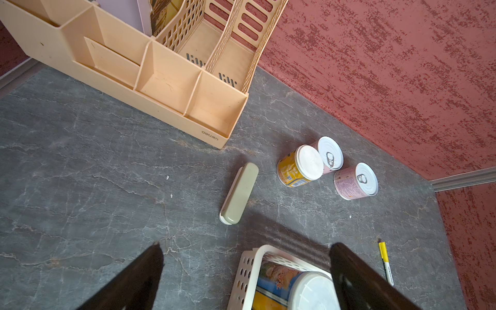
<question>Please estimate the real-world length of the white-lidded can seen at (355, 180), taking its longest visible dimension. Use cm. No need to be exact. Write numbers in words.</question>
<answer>Ten centimetres.</answer>
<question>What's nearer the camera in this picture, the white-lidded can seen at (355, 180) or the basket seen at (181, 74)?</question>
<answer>The basket.</answer>
